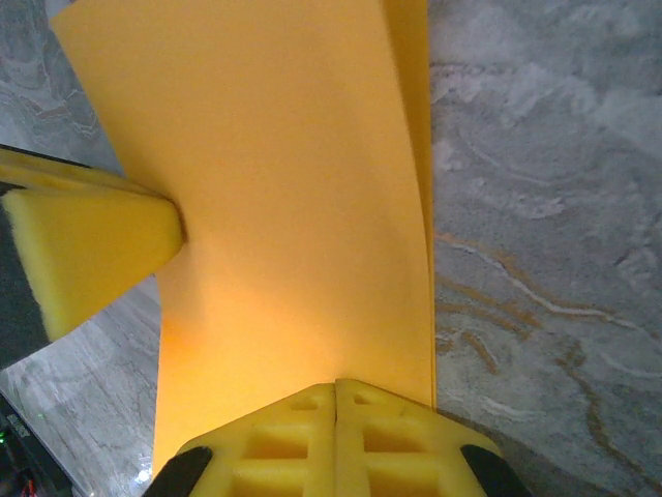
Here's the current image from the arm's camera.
The depth of the paper at <256, 111> is 85 millimeters.
To be in line with the paper at <256, 111>, the fingertips should slide 17 millimeters left.
To bring the jaws onto the paper at <256, 111> vertically in the wrist view, the gripper should travel 62 millimeters up.
